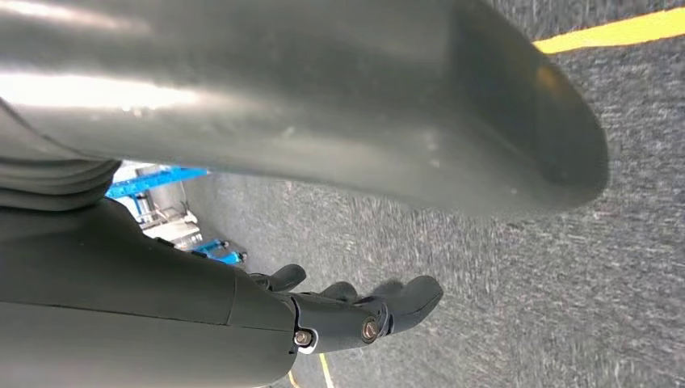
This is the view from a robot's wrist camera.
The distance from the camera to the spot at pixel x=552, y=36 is 548mm.
